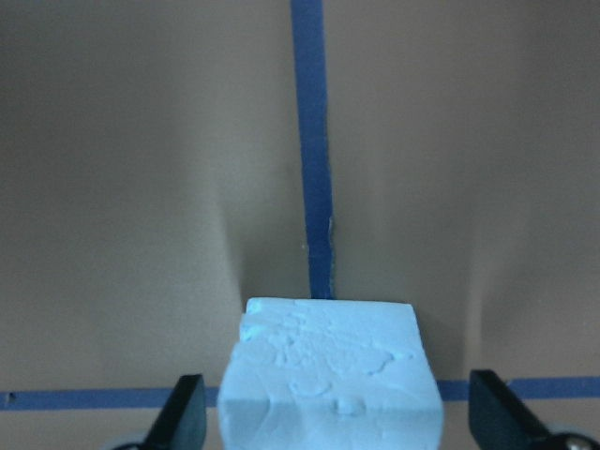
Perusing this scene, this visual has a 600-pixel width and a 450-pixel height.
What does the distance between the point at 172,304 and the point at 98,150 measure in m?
0.064

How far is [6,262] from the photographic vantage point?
172mm

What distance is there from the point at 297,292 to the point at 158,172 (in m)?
0.067

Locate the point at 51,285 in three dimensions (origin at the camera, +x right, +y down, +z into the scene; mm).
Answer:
(-100, 24, 174)

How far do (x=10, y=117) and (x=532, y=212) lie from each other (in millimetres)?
188

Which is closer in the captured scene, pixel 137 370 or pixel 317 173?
pixel 317 173

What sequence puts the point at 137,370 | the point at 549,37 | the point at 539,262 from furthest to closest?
the point at 137,370 → the point at 539,262 → the point at 549,37

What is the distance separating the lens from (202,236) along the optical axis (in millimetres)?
163

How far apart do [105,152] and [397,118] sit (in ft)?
0.339

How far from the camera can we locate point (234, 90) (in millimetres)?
147

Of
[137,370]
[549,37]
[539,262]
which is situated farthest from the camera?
[137,370]

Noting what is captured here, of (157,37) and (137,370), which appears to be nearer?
(157,37)

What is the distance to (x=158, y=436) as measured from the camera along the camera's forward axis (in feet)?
0.364

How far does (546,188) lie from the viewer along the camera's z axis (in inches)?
5.86

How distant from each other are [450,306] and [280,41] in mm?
112

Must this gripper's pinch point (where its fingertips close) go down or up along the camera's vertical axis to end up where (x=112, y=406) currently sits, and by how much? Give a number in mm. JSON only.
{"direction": "down", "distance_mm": 21}

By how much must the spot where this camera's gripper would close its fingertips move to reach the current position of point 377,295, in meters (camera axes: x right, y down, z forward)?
(0.017, -0.031, 0.005)

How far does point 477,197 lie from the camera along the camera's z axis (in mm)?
151

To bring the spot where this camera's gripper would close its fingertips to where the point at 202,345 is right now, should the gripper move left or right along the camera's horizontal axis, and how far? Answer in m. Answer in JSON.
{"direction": "left", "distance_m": 0.052}

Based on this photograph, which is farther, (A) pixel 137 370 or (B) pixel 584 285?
(A) pixel 137 370

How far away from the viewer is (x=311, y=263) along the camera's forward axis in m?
0.163

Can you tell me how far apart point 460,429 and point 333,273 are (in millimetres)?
86

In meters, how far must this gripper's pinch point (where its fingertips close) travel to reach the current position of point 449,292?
0.054

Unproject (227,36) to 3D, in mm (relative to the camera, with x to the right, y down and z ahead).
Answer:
(-24, -62, 143)

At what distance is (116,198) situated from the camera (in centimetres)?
16.1

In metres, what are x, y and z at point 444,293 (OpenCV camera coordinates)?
(0.053, 0.026, 0.162)

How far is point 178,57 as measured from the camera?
146 millimetres
